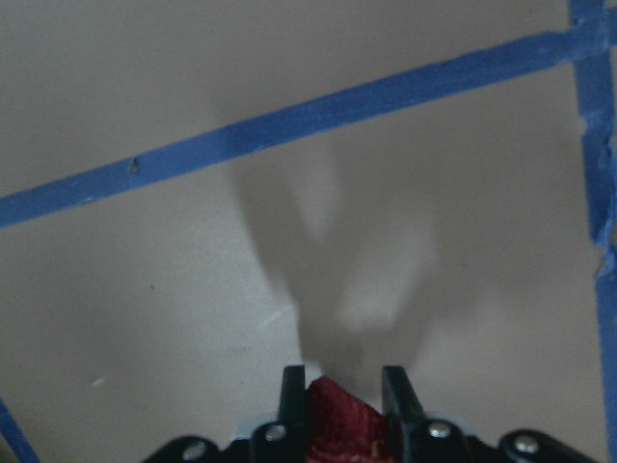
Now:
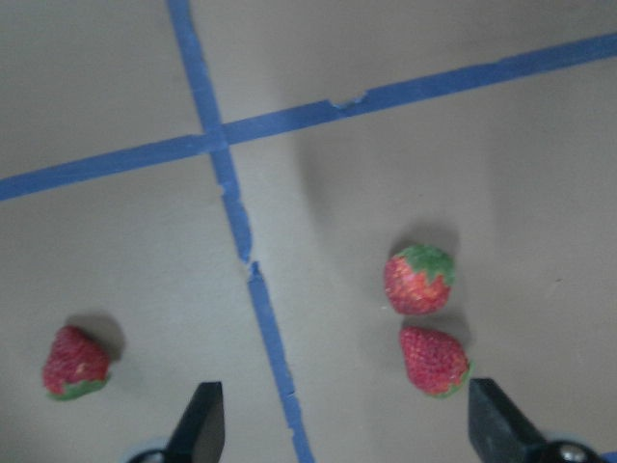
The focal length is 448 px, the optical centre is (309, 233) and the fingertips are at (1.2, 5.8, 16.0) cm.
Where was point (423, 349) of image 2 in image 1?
out of view
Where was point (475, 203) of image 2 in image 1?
out of view
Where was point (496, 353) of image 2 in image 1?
out of view
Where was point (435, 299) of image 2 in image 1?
out of view
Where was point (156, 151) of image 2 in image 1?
[486, 64]
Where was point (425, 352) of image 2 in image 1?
out of view
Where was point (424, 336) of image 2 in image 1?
out of view
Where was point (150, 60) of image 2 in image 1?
out of view
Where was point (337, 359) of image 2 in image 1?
out of view
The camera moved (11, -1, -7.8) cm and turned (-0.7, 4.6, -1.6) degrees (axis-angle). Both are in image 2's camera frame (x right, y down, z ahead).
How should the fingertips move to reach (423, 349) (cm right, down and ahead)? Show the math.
Match in image 1: out of view, so can't triangulate
Estimated depth ≈ 22.3 cm
Right of the camera = (x - centre x) × depth / focal length = (423 - 309) × 22.3 / 448 = 5.7 cm
Down from the camera = (y - centre y) × depth / focal length = (349 - 233) × 22.3 / 448 = 5.8 cm
From the fingertips = (right, down, depth) - fingertips = (5.7, 5.8, 22.3) - (1.2, 5.8, 16.0) = (4.5, 0.0, 6.3) cm
If I closed now, would that point be between the fingertips? no
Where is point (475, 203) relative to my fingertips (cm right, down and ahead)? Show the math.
Match in image 1: out of view, so can't triangulate
Estimated depth ≈ 21.3 cm
Right of the camera = (x - centre x) × depth / focal length = (475 - 309) × 21.3 / 448 = 7.9 cm
Down from the camera = (y - centre y) × depth / focal length = (203 - 233) × 21.3 / 448 = -1.4 cm
From the fingertips = (right, down, depth) - fingertips = (7.9, -1.4, 21.3) - (1.2, 5.8, 16.0) = (6.7, -7.2, 5.3) cm
If I closed now, would that point be between the fingertips? no
